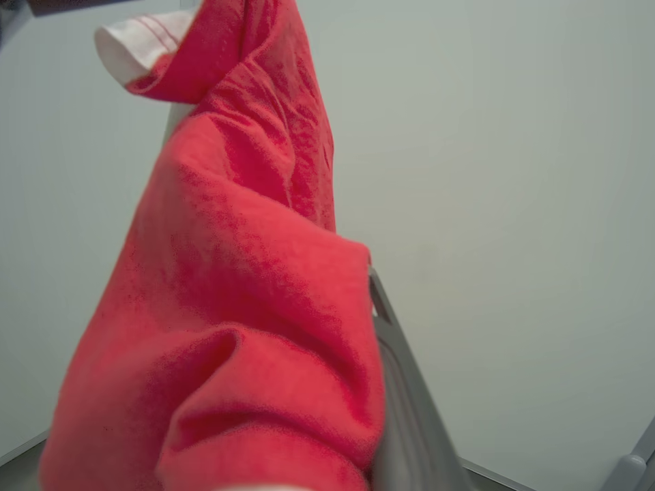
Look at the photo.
**Compute the depth of pixel (605,86) in camera coordinates. (in inches) Return JSON.**
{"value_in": 17.1}

**Is pixel (469,311) farther from the camera than pixel (528,149), or is it the other way around? Return JSON.**
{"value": "pixel (469,311)"}

**How much distance separates the camera from pixel (482,386)? (in inches) Return JSON.**
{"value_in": 24.0}

**Estimate depth: pixel (564,419). (in inches) Return JSON.**
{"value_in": 21.9}

**From the camera, how far is pixel (533,466)? (in inches) Return JSON.**
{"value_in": 23.5}

